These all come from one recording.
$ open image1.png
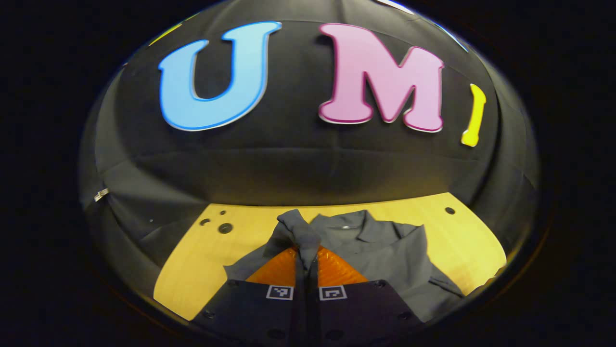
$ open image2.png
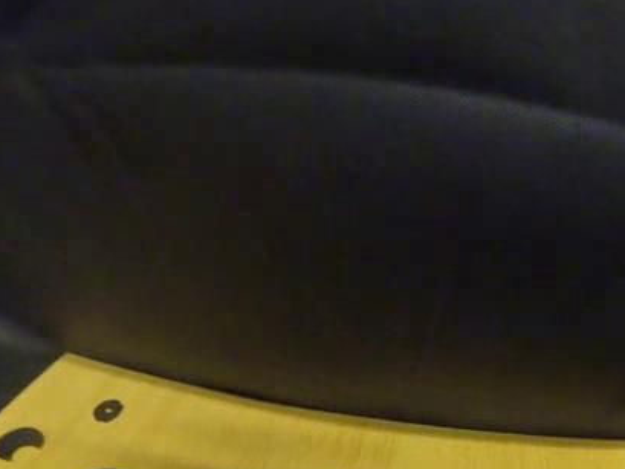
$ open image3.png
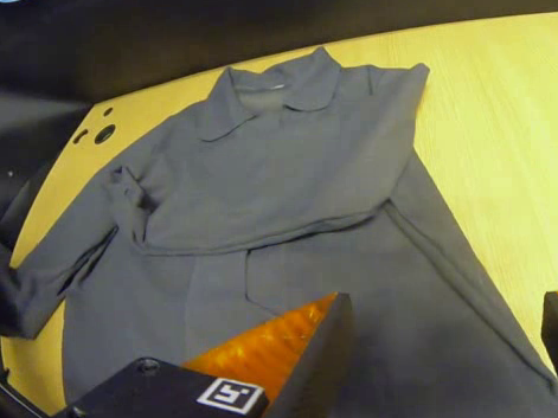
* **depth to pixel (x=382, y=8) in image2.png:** 13.6 cm.
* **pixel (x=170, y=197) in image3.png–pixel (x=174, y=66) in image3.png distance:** 37.4 cm.
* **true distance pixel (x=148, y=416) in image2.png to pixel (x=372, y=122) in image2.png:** 29.3 cm.
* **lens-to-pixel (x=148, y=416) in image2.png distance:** 32.8 cm.
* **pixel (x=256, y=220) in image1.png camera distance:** 45.8 cm.
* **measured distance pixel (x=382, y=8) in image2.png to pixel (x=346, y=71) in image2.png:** 2.7 cm.
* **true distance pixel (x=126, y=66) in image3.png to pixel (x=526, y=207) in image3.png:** 74.8 cm.
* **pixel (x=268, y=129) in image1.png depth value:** 31.4 cm.
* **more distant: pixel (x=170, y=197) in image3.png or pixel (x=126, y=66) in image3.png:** Pixel (x=126, y=66) in image3.png.
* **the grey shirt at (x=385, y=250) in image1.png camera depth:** 32.1 cm.
